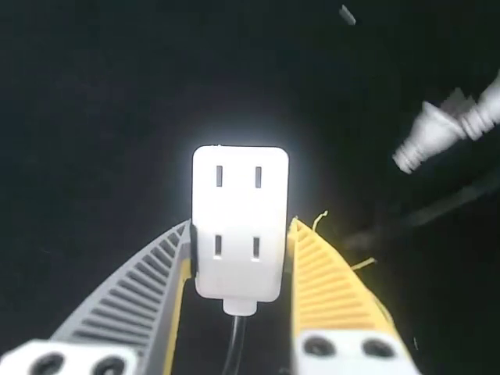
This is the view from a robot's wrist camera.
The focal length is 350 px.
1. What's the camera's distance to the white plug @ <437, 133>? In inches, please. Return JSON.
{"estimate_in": 8.1}
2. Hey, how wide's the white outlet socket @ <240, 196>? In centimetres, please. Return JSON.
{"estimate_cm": 3.3}
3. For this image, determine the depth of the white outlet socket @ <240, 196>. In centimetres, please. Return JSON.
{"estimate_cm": 12.3}
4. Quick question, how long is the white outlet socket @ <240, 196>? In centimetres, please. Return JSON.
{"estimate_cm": 6.2}
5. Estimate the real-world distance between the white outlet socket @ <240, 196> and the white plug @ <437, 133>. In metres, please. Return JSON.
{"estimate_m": 0.144}
